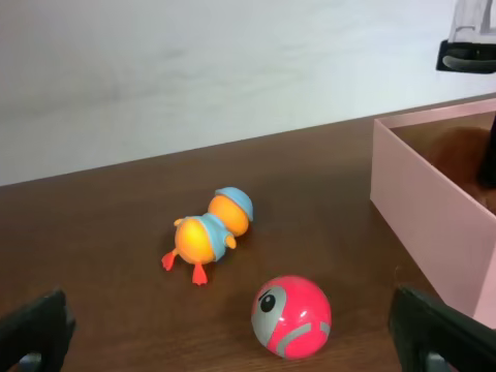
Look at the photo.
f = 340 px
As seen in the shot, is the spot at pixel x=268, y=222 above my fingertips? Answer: Yes.
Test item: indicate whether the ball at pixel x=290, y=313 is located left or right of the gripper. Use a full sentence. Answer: In the photo, the ball at pixel x=290, y=313 is found to the right of the gripper.
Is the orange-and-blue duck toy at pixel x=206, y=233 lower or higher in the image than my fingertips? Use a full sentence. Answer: In the image, the orange-and-blue duck toy at pixel x=206, y=233 appears higher than the fingertips.
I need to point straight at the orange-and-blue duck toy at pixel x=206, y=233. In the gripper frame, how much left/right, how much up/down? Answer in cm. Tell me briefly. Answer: You'd move 2.8 centimetres to the left and 11.7 centimetres down.
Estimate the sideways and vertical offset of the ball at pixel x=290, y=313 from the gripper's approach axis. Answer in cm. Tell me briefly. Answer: It's 3.9 centimetres to the right and 10.3 centimetres down.
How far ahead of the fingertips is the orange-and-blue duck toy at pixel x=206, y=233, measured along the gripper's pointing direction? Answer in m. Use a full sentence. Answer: The along-axis distance from the fingertips to the orange-and-blue duck toy at pixel x=206, y=233 works out to 0.210 metres.
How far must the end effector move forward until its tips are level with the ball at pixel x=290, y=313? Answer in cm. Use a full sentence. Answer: Counting only the direction the gripper points, the ball at pixel x=290, y=313 is ahead of the jaw tips by 9.4 centimetres.
